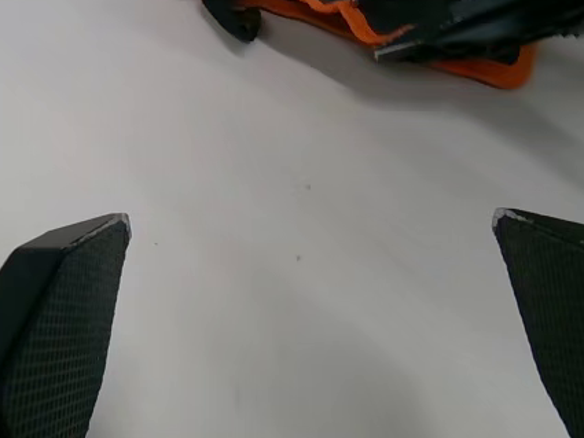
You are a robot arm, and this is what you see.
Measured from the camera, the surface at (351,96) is 8.4 inches away.
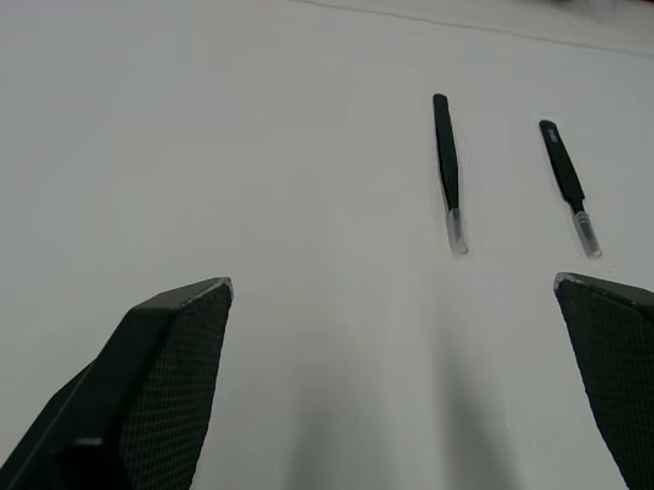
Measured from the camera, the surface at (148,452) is 2.5 inches away.
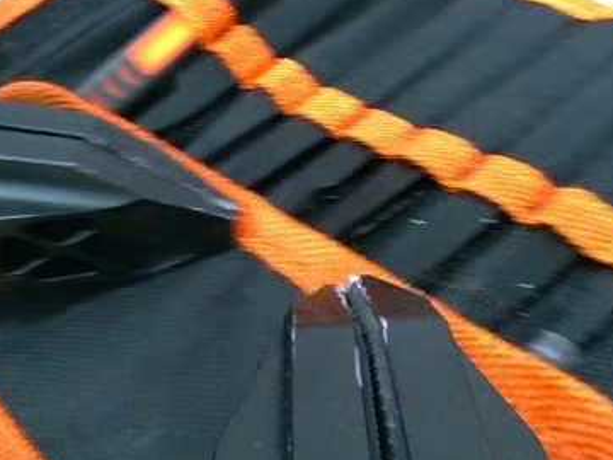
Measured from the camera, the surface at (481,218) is 4.6 inches away.
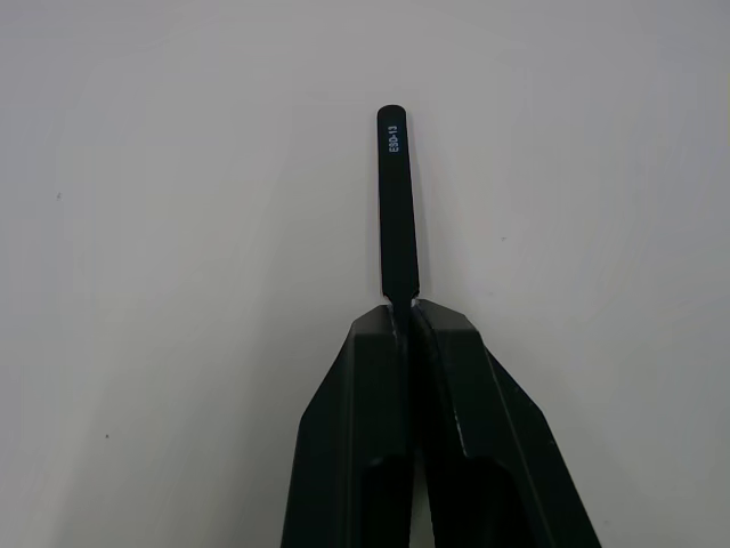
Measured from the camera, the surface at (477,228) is 4.5 inches away.
